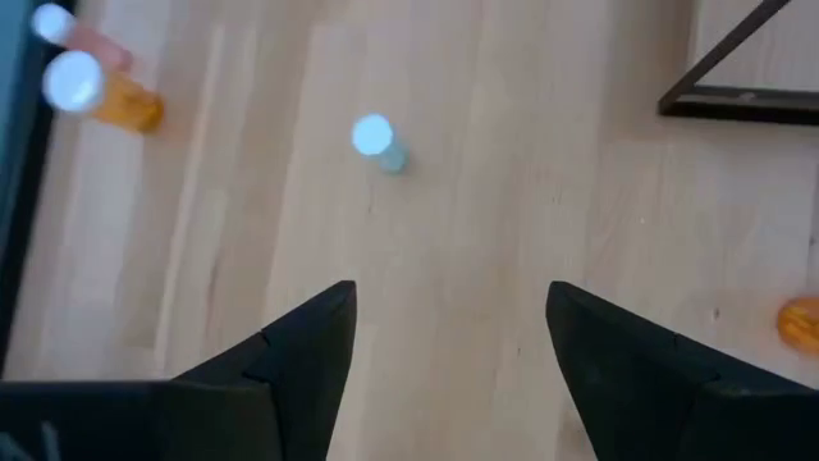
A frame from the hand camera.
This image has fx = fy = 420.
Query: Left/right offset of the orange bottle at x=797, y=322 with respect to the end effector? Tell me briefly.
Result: Best guess: 23.3 centimeters to the right.
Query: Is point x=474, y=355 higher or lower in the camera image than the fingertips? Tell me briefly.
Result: In the camera image, point x=474, y=355 appears lower than the fingertips.
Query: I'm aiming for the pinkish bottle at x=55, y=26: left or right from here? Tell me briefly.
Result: My answer: left.
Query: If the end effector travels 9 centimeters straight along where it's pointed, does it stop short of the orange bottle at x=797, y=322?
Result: yes
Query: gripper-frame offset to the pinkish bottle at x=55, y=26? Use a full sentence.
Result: Move 28.7 centimeters to the left, 9.8 centimeters up and 25.5 centimeters forward.
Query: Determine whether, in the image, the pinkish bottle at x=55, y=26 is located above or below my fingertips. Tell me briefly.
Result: In the image, the pinkish bottle at x=55, y=26 is above the fingertips.
